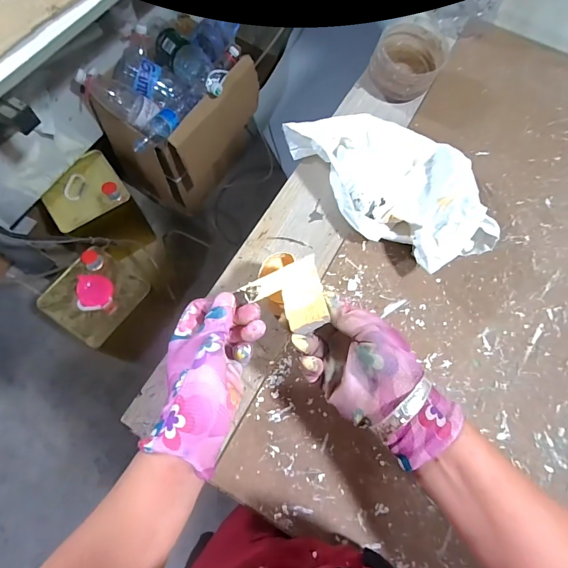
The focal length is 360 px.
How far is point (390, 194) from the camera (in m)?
0.428
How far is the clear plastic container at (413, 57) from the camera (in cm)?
55.2
